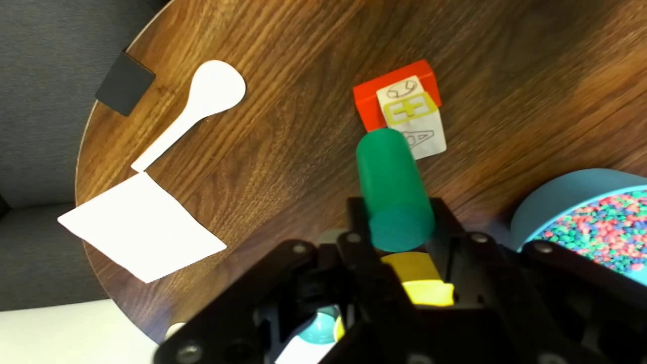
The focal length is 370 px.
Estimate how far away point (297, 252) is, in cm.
11.7
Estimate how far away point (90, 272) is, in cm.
115.3
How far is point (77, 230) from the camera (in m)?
0.391
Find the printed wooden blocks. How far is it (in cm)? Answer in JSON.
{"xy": [414, 119], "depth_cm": 21.9}
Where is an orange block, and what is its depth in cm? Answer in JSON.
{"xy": [368, 102], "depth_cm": 27.7}
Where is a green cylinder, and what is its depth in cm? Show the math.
Location: (394, 184)
Edges: (362, 196), (422, 183)
Size in the image = sqrt((422 - 362)^2 + (196 - 183)^2) = 61 px
Actual size ≈ 2.7 cm
Depth = focal length * actual size / size in the image = 370 * 2.7 / 61 = 16.4 cm
